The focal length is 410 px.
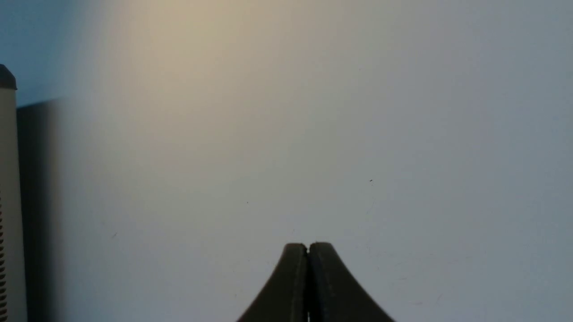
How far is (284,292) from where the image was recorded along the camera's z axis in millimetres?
86

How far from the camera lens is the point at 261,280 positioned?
320mm

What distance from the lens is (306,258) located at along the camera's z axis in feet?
0.338

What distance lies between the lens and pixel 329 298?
0.082 m
